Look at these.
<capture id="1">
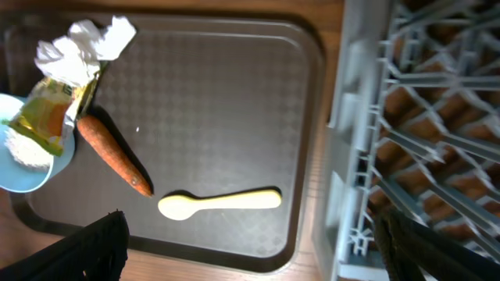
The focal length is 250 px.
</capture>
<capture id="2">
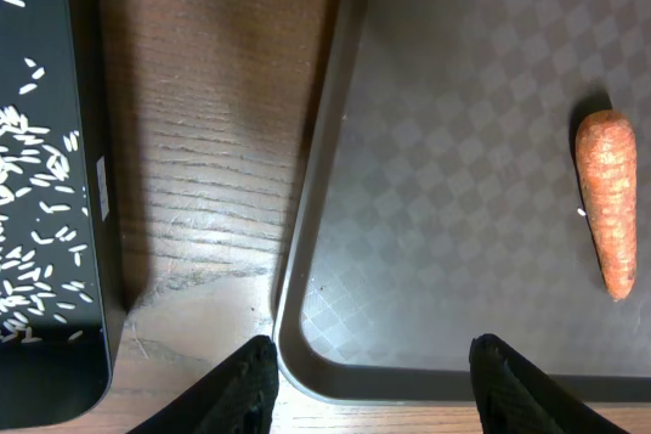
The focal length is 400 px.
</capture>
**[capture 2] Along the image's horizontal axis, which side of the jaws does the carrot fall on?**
right

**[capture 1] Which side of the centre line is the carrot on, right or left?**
left

